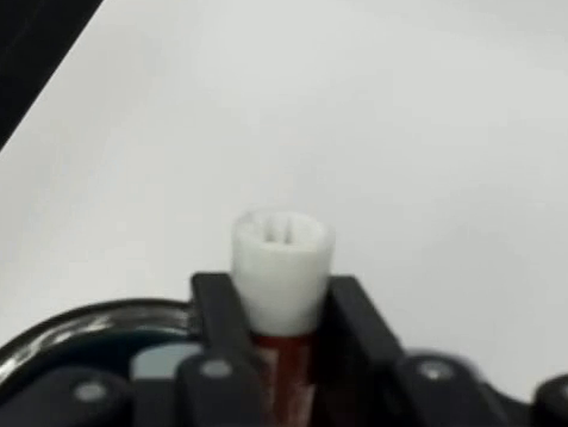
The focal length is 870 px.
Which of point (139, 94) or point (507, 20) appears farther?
point (507, 20)

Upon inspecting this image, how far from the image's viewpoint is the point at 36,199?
0.325 m

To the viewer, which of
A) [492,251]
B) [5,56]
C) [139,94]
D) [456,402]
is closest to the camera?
[456,402]

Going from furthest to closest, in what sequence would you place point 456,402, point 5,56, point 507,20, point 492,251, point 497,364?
1. point 5,56
2. point 507,20
3. point 492,251
4. point 497,364
5. point 456,402

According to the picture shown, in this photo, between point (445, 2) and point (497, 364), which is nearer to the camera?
point (497, 364)

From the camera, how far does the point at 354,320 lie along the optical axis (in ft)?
0.504

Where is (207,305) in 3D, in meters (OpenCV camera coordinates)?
(-0.013, 0.016, 0.152)

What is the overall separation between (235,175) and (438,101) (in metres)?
0.084

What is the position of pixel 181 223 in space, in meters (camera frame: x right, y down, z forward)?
(-0.038, 0.004, 0.323)

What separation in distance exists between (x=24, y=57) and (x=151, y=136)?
3.605 ft

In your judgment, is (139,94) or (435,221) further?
(139,94)

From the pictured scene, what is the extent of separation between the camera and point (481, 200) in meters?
0.334

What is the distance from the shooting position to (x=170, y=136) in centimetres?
34.2

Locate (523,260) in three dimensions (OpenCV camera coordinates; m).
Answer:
(0.080, 0.016, 0.322)

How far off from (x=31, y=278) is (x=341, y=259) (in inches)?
4.39

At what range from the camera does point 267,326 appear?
0.172 metres

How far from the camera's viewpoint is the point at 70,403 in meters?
0.113

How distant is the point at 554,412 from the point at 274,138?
0.228m

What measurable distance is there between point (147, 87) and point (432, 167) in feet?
0.377

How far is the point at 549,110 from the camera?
354 millimetres

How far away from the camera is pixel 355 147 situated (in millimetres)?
342

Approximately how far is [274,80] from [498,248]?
0.106m

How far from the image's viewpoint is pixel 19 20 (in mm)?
1393
